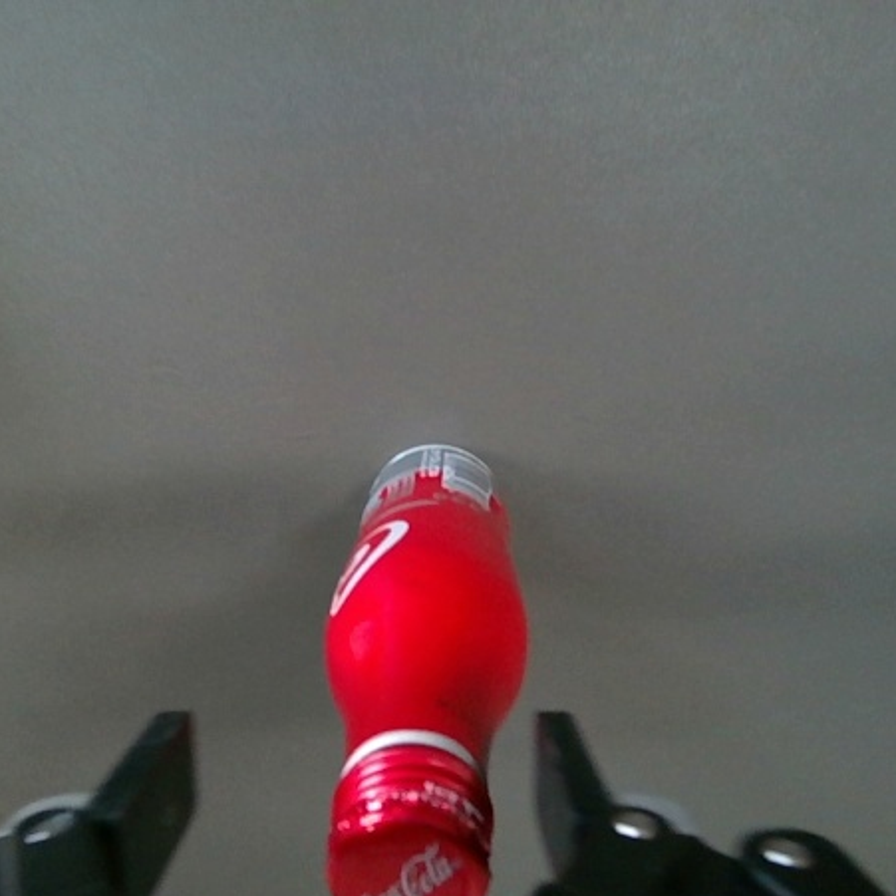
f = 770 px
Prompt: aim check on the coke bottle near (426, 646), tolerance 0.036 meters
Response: Yes

